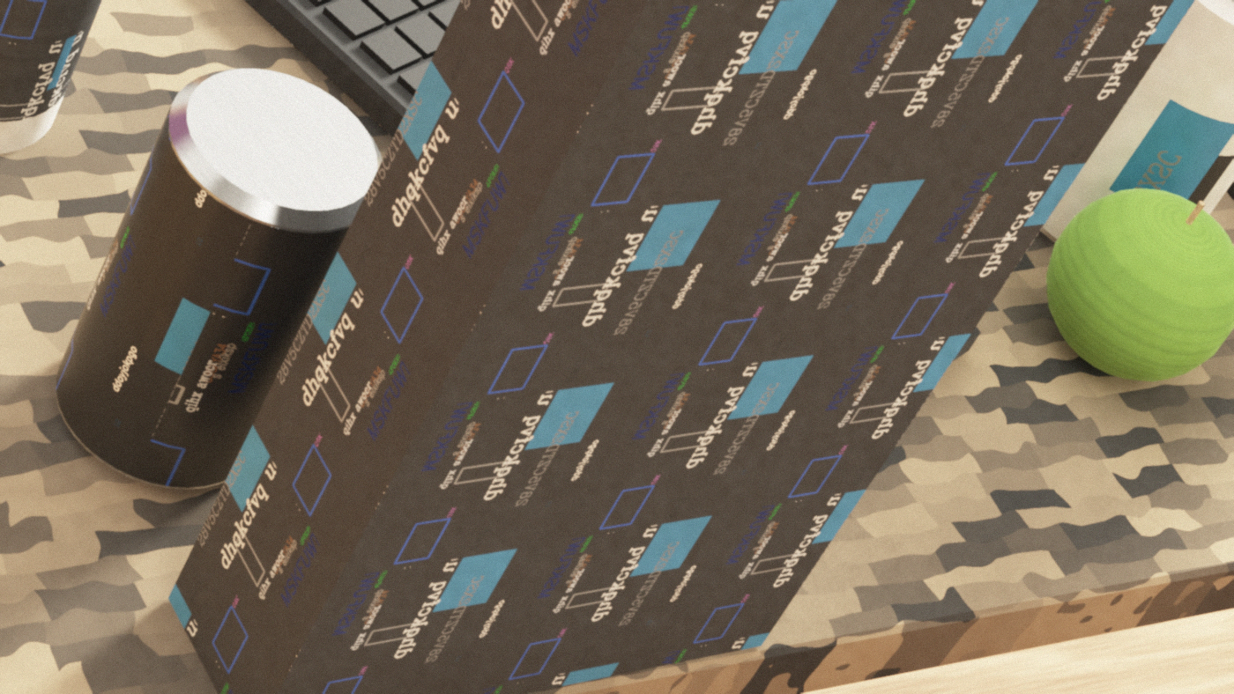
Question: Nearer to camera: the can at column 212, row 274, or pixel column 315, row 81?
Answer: The can at column 212, row 274

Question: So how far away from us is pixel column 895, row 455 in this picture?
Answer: 120.5 cm

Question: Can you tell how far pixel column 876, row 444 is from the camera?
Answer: 104.2 cm

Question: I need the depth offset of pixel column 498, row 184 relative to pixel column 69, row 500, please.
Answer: -17.0 cm

